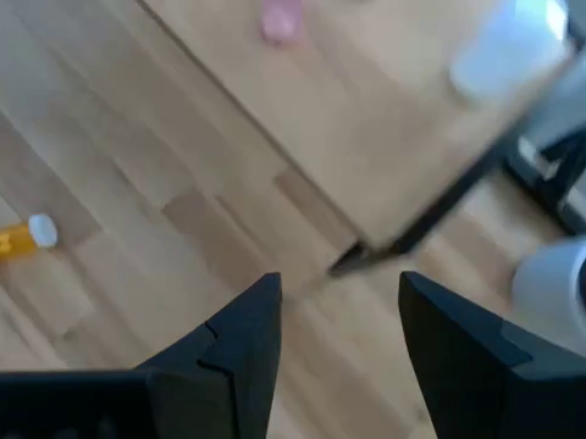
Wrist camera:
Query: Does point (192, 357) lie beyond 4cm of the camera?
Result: yes
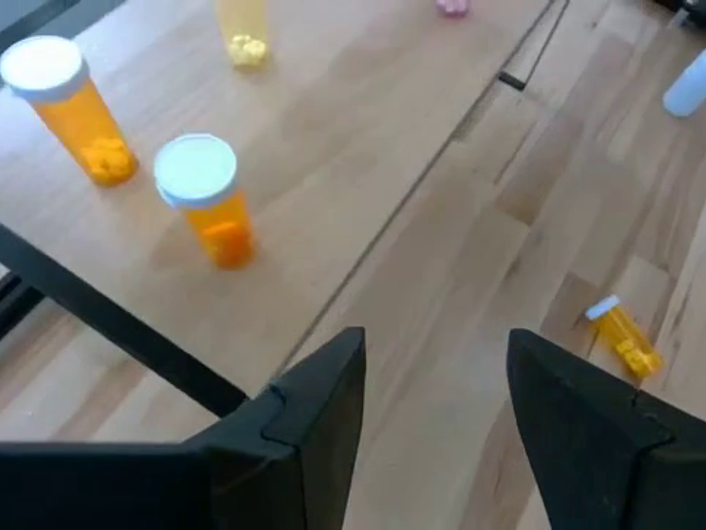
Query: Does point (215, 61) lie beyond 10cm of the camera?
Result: yes
